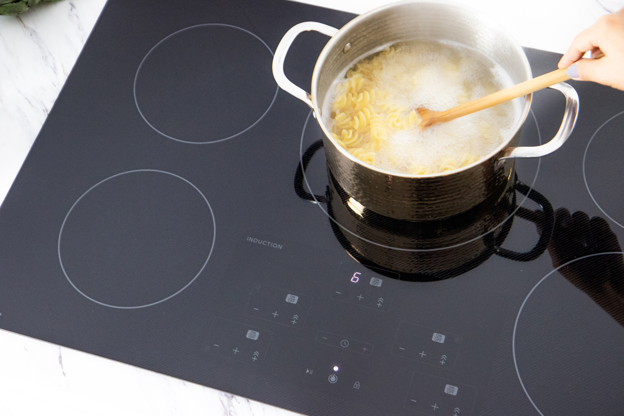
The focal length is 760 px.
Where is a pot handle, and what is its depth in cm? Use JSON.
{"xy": [285, 50], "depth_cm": 85.2}
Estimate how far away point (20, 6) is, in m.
1.04
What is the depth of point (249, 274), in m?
0.88
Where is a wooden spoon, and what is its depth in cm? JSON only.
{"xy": [495, 97], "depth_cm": 80.9}
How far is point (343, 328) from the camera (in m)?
0.85
